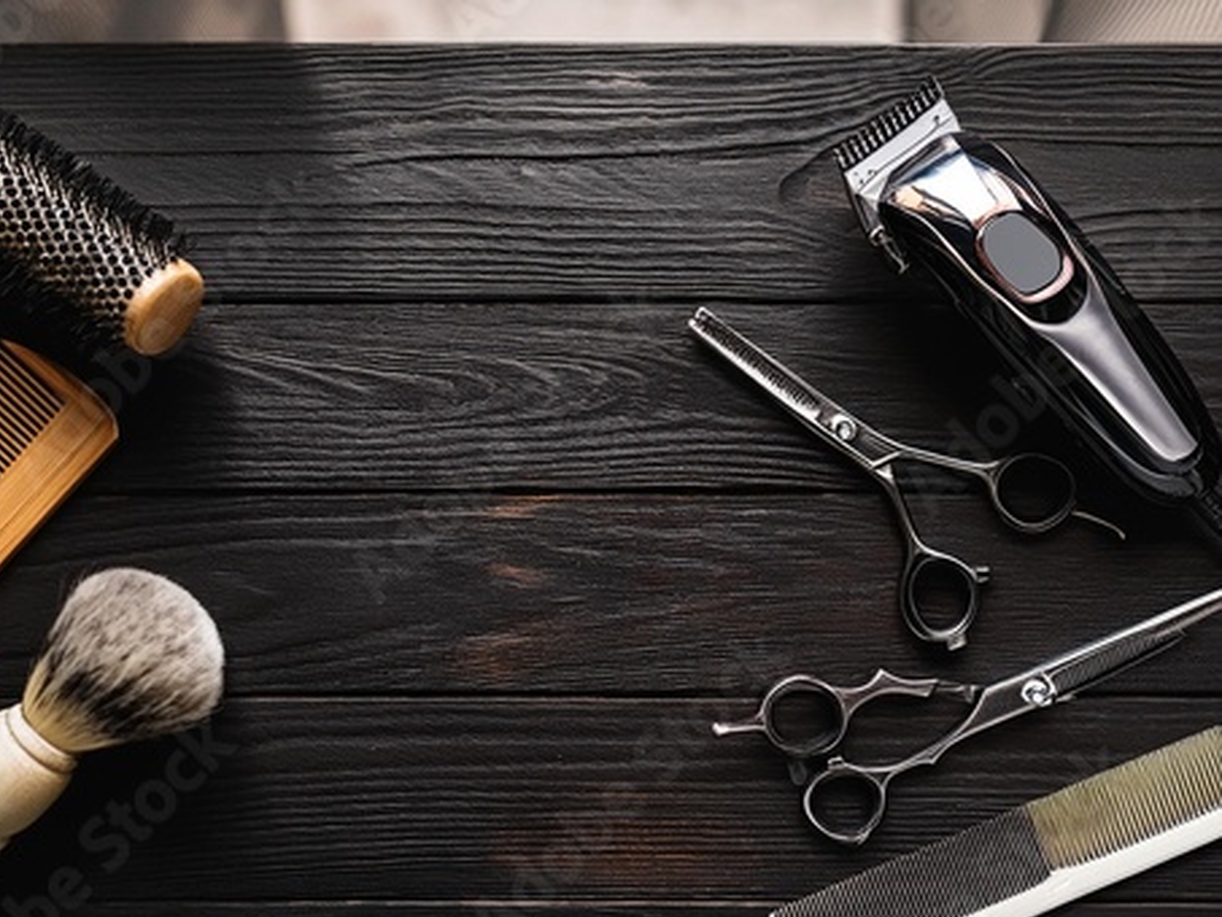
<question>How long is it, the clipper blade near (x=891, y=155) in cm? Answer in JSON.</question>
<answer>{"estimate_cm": 5}</answer>
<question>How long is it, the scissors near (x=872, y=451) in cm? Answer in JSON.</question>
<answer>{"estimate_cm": 16}</answer>
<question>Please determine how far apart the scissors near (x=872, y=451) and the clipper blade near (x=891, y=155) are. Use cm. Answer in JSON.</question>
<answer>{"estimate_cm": 9}</answer>
